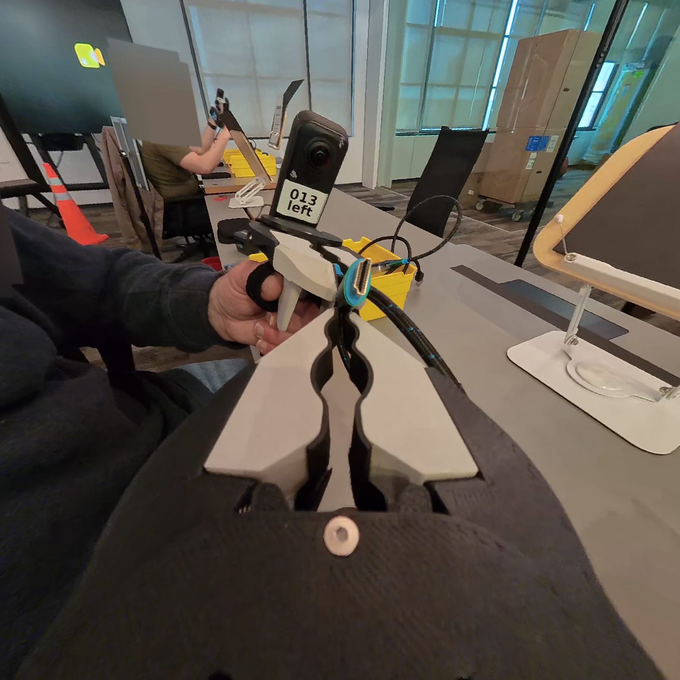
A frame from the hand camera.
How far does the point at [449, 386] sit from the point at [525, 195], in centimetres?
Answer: 423.4 centimetres
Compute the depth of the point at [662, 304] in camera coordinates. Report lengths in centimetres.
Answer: 32.4 centimetres
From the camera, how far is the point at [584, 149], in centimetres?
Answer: 457.6 centimetres
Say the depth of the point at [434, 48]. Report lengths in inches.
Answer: 171.6 inches
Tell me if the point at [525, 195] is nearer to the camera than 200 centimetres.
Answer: No
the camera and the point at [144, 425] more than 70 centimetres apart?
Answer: No
